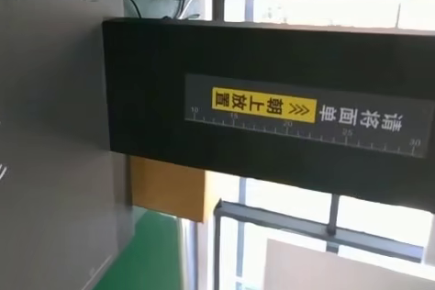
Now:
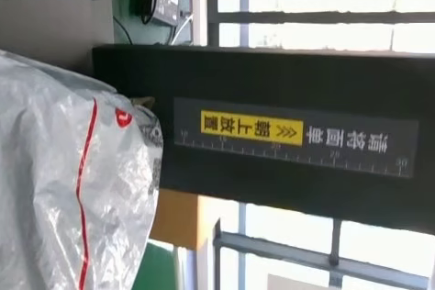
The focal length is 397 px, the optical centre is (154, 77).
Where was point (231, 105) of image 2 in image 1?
[244, 83]
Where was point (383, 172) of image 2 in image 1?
[395, 152]
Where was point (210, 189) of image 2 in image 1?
[218, 166]
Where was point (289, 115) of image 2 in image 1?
[302, 93]
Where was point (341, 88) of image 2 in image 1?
[357, 67]
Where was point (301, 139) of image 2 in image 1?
[314, 116]
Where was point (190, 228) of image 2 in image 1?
[198, 200]
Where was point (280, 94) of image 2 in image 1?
[293, 71]
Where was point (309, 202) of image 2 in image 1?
[317, 179]
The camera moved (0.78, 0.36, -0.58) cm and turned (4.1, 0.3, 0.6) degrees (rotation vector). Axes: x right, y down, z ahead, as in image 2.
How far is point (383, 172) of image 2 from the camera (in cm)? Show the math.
Match in image 1: (395, 152)
Lens distortion: small
Corrected for the turn = (395, 152) rotated by (-4.1, -0.3, -0.6) degrees = (397, 179)
Shift in x = 397 − 383 = 14 px
Pixels from centre = 397 − 154 = 243 px
Depth = (focal length × move right − pixels from centre × move ahead) / shift = (397 × 0.78 − 243 × (-0.58)) / 14 = (309.66 − (-140.94)) / 14 = 450.6 / 14 = 32.2 cm
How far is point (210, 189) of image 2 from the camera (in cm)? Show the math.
Match in image 1: (218, 166)
Lens distortion: small
Corrected for the turn = (218, 166) rotated by (-4.1, -0.3, -0.6) degrees = (218, 196)
Shift in x = 218 − 210 = 8 px, too small to triangulate
Estimated depth ≈ 39.2 cm
